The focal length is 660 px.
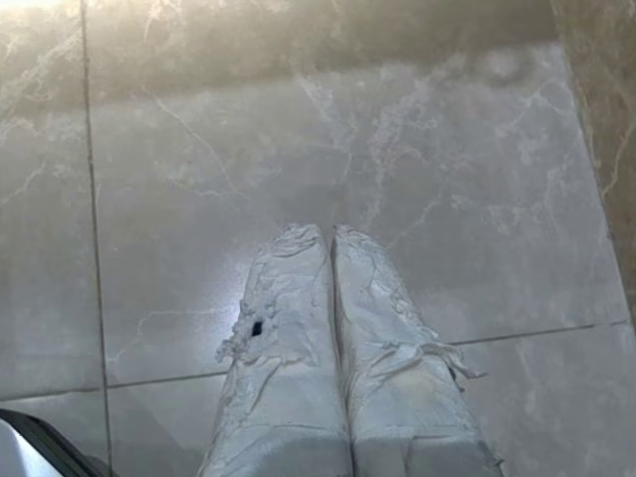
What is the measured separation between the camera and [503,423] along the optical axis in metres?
0.695

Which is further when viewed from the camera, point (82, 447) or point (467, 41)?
point (467, 41)

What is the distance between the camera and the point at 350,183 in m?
0.765

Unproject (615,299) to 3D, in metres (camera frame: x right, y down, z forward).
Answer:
(0.323, 0.067, 0.738)

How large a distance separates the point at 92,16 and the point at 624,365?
0.739 meters

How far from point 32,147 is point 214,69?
236mm

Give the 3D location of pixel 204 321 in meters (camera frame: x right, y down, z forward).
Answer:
(-0.125, 0.091, 0.711)

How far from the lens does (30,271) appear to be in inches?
28.39

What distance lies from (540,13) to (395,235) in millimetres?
338

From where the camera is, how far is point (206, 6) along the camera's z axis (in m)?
0.829

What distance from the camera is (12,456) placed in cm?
43.9

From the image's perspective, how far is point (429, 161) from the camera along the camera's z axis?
0.777 metres

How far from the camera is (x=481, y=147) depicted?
0.786 meters

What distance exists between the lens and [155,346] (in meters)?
0.701

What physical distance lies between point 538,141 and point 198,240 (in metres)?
0.407

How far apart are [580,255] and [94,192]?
0.552 metres

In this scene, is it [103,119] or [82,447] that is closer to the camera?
[82,447]

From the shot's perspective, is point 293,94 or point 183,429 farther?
point 293,94

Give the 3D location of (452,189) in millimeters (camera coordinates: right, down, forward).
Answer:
(151, -54, 768)

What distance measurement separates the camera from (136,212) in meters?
0.746

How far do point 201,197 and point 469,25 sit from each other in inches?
15.28
